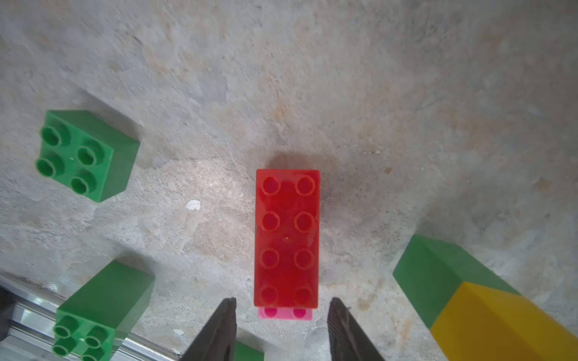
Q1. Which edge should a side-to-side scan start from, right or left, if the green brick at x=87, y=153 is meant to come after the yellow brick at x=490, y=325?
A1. right

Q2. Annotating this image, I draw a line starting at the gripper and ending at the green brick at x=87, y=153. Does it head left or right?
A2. left

